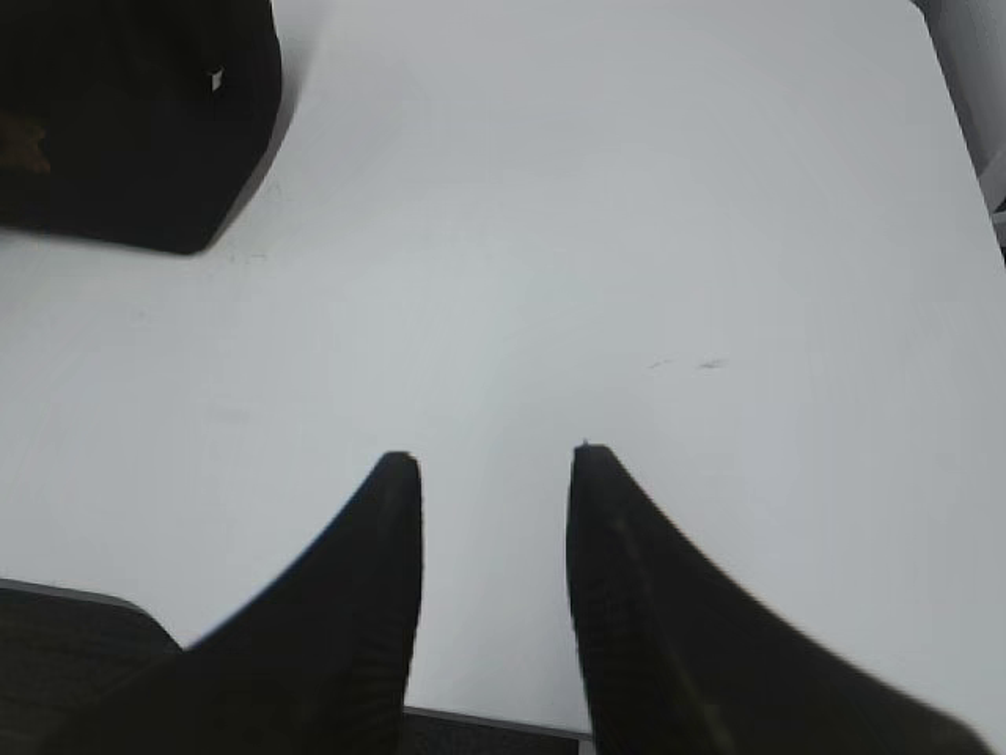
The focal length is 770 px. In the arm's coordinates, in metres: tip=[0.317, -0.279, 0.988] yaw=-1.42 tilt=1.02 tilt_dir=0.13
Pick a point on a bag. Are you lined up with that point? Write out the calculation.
Bag: pixel (134, 118)
Where the gripper would land if lowered straight down: (466, 727)
Error right in the picture ~ -0.162 m
Error up in the picture ~ 0.254 m
Picture right, in the arm's axes = (cos(yaw), sin(yaw)) = (cos(-1.42), sin(-1.42)) = (0.150, -0.989)
Picture up, in the arm's axes = (-sin(yaw), cos(yaw)) = (0.989, 0.150)
Move = error right * picture right + error up * picture up = -0.162 * (0.150, -0.989) + 0.254 * (0.989, 0.150) = (0.227, 0.198) m
Goal = tip + move = (0.317, -0.279) + (0.227, 0.198) = (0.544, -0.081) m
Distance to move = sqrt(0.227**2 + 0.198**2) = 0.301 m
Lined up (within 0.02 m)? 0.301 >= 0.02, so no
